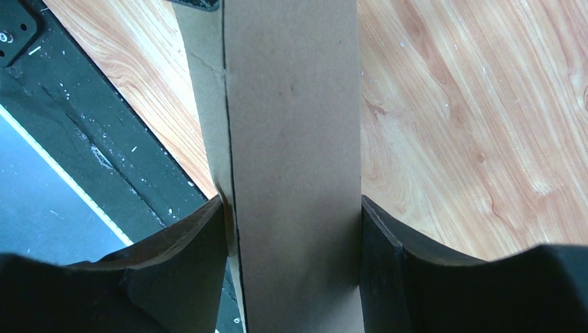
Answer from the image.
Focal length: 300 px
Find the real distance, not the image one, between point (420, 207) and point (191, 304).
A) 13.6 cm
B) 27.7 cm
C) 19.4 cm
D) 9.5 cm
B) 27.7 cm
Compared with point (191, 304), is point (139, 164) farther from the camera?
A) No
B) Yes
B) Yes
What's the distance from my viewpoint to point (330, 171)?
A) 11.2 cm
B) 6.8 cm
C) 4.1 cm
A) 11.2 cm
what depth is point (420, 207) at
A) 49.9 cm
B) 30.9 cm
B) 30.9 cm
